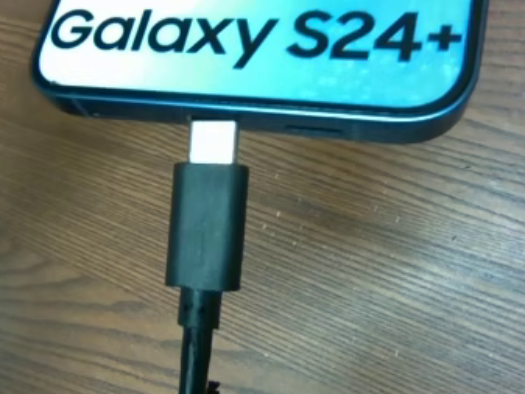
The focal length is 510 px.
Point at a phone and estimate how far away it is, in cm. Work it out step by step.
Location: (310, 53)
Endpoints: (35, 56), (480, 56)
Span in pixels = 480 - 35 = 445 px
True span ≈ 8.1 cm
Distance from the camera = focal length * true span / span in pixels = 510 * 8.1 / 445 = 9.3 cm
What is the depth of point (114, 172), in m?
0.341
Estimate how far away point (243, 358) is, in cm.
28.9
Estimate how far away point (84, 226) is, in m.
0.344
